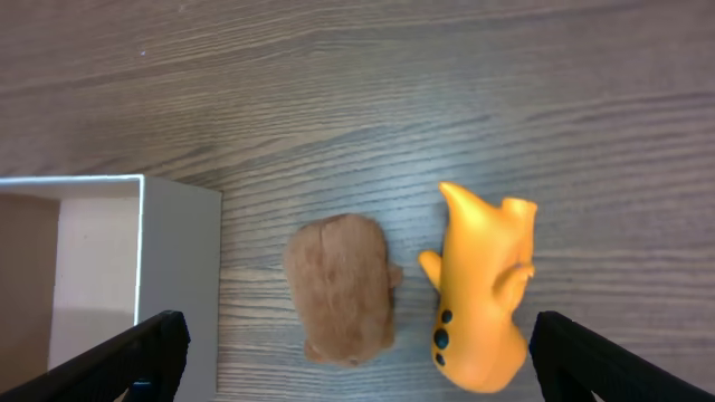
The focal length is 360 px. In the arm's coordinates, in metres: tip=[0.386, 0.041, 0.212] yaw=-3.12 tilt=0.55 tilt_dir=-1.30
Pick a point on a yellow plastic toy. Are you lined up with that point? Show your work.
Yellow plastic toy: at (480, 274)
Spot straight below the gripper: (391, 268)
Gap right in the image ~ 0.062 m
Gap up in the image ~ 0.001 m
Image right, in the arm's axes = (cos(yaw), sin(yaw)) = (cos(-3.12), sin(-3.12)) = (-1.000, -0.022)
Image up, in the arm's axes = (-sin(yaw), cos(yaw)) = (0.022, -1.000)
Move = gap right * image right + gap up * image up = 0.062 * (-1.000, -0.022) + 0.001 * (0.022, -1.000) = (-0.062, -0.002) m
Goal = tip + move = (0.386, 0.041) + (-0.062, -0.002) = (0.324, 0.039) m
Distance to move = sqrt((-0.062)**2 + (-0.002)**2) = 0.062 m
Lined up (within 0.02 m)? 0.062 >= 0.02, so no
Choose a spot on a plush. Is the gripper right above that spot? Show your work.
Plush: at (343, 278)
Spot straight below the gripper: (391, 268)
Gap right in the image ~ -0.028 m
Gap up in the image ~ -0.002 m
Image right, in the arm's axes = (cos(yaw), sin(yaw)) = (cos(-3.12), sin(-3.12)) = (-1.000, -0.022)
Image up, in the arm's axes = (-sin(yaw), cos(yaw)) = (0.022, -1.000)
Move = gap right * image right + gap up * image up = -0.028 * (-1.000, -0.022) + (-0.002) * (0.022, -1.000) = (0.028, 0.003) m
Goal = tip + move = (0.386, 0.041) + (0.028, 0.003) = (0.414, 0.044) m
Distance to move = sqrt(0.028**2 + 0.003**2) = 0.028 m
Lined up (within 0.02 m)? 0.028 >= 0.02, so no
